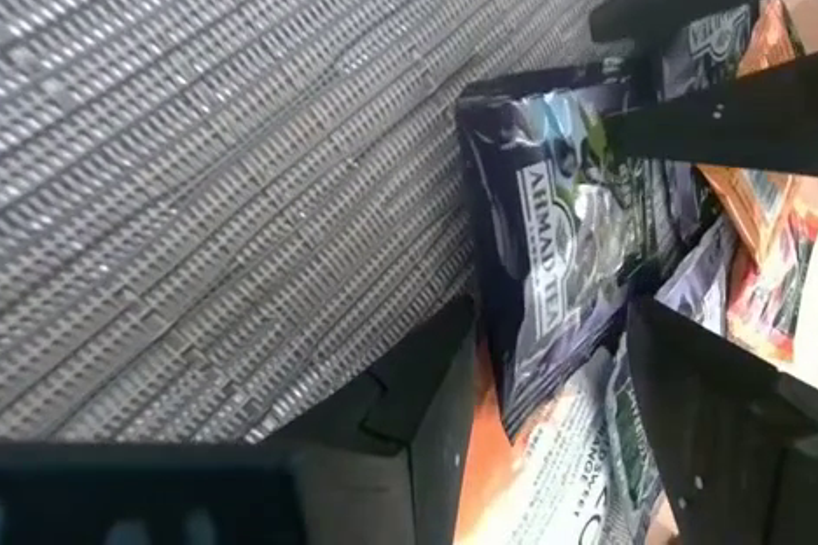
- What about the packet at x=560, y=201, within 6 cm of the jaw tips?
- yes
